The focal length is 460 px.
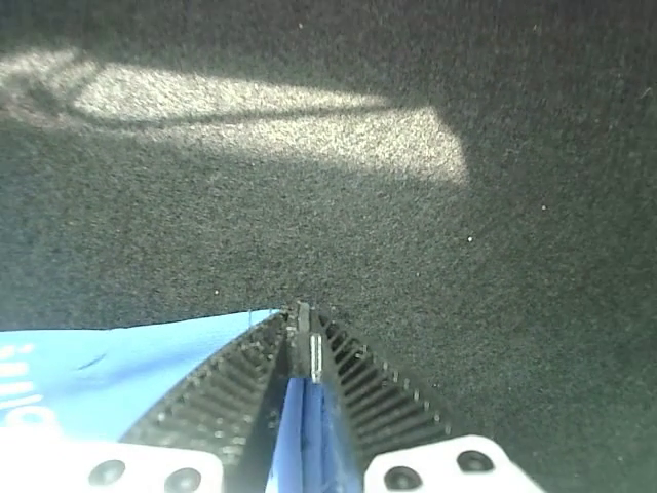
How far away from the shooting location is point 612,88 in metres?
0.138

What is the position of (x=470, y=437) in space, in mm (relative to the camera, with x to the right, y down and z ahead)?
(25, 34, 81)

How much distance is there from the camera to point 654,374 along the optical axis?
144mm

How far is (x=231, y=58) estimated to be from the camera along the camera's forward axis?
150 millimetres

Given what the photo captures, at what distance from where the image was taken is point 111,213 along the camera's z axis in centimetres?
15.9

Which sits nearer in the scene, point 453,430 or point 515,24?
point 453,430

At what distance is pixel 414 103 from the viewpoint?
145 mm

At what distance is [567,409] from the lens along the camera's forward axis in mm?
148

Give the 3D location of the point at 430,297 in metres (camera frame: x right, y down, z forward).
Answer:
(0.034, 0.018, 0.150)

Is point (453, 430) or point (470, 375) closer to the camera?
point (453, 430)

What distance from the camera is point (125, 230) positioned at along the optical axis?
15.9 cm

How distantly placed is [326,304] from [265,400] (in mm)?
61

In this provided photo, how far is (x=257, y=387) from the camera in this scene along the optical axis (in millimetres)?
96

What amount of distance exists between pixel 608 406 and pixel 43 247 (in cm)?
19.4

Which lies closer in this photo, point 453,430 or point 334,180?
point 453,430

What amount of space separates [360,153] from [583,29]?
7.4cm

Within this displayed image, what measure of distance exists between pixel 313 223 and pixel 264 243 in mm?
18

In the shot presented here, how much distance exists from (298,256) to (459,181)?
0.056 metres

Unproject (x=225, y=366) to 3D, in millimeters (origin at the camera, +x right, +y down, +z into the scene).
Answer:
(-22, 28, 103)

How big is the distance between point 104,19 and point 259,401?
0.439 ft

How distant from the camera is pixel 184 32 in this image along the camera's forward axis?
0.494ft
